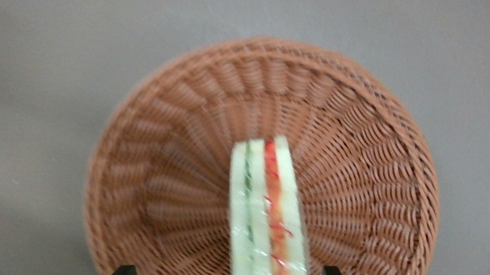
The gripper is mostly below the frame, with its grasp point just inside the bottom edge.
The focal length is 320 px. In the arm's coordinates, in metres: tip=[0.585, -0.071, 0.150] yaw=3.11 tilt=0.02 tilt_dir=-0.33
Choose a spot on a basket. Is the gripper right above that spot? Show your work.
Basket: pixel (155, 166)
Going straight down, the gripper lands at: (238, 233)
Error right in the image ≈ -0.082 m
Error up in the image ≈ 0.035 m
Image right, in the arm's axes = (cos(yaw), sin(yaw)) = (cos(3.11), sin(3.11)) = (-1.000, 0.032)
Image up, in the arm's axes = (-sin(yaw), cos(yaw)) = (-0.032, -1.000)
Move = error right · image right + error up · image up = -0.082 · (-1.000, 0.032) + 0.035 · (-0.032, -1.000) = (0.081, -0.038) m
Goal = tip + move = (0.585, -0.071) + (0.081, -0.038) = (0.666, -0.109) m
Length of the move = √(0.081² + (-0.038)²) = 0.089 m
Lined up (within 0.02 m)? 0.089 ≥ 0.02, so no
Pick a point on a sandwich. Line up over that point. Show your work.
Sandwich: pixel (267, 239)
Going straight down, the gripper lands at: (238, 233)
Error right in the image ≈ 0.020 m
Error up in the image ≈ -0.002 m
Image right, in the arm's axes = (cos(yaw), sin(yaw)) = (cos(3.11), sin(3.11)) = (-1.000, 0.032)
Image up, in the arm's axes = (-sin(yaw), cos(yaw)) = (-0.032, -1.000)
Move = error right · image right + error up · image up = 0.020 · (-1.000, 0.032) + (-0.002) · (-0.032, -1.000) = (-0.020, 0.003) m
Goal = tip + move = (0.585, -0.071) + (-0.020, 0.003) = (0.565, -0.068) m
Length of the move = √((-0.020)² + 0.003²) = 0.02022 m
Lined up already (within 0.02 m)? 0.02022 ≥ 0.02, so no
